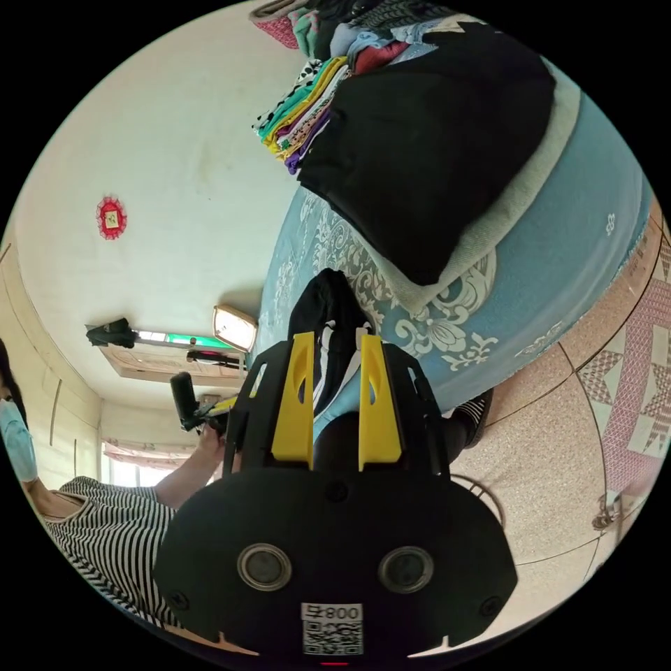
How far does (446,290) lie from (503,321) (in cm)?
5.2

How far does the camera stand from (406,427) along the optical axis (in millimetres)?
67

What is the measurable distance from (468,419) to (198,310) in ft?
5.00

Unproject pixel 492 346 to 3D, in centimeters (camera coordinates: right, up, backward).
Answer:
(13.1, -0.4, -13.6)

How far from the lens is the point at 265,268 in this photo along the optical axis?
1002 mm

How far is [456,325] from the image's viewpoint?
13.9 cm

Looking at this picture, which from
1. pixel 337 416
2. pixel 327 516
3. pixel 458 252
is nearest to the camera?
pixel 327 516

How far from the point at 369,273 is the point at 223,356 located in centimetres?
150.3

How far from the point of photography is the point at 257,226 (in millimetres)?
795

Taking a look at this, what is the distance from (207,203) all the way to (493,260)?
1.03 meters

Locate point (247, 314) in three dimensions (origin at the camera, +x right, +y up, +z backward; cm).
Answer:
(-61.7, 18.2, -125.3)

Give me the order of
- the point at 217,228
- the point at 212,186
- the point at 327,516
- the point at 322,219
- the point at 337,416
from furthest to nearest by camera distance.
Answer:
the point at 217,228
the point at 212,186
the point at 322,219
the point at 337,416
the point at 327,516

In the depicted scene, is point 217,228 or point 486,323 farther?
point 217,228

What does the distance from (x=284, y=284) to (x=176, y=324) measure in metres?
1.12

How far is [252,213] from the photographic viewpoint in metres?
0.74

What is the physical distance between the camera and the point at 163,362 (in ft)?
4.72

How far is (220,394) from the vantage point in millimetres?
2132

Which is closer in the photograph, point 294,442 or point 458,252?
point 294,442

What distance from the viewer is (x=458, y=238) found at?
10.5cm

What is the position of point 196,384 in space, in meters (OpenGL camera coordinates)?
(-1.593, -0.487, -1.863)

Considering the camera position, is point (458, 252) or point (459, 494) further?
point (458, 252)

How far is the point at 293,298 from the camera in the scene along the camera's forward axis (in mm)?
526

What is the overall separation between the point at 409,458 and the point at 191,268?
1.25m
